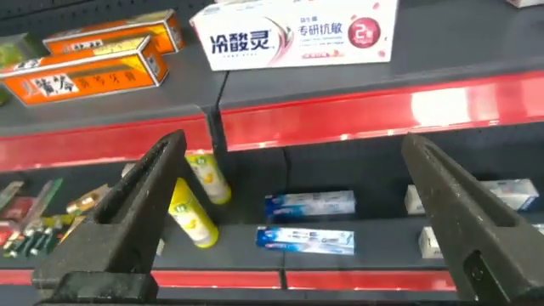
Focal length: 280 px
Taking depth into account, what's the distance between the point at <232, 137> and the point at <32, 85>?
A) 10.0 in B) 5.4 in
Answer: A) 10.0 in
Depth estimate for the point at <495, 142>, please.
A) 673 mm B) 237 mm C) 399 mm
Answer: A) 673 mm
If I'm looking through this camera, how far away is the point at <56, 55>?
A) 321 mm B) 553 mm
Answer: A) 321 mm
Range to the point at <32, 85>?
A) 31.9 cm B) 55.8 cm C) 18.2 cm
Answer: A) 31.9 cm
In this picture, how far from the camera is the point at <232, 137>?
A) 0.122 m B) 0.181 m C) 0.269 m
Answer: C) 0.269 m
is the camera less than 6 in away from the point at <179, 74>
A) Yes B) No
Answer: B) No
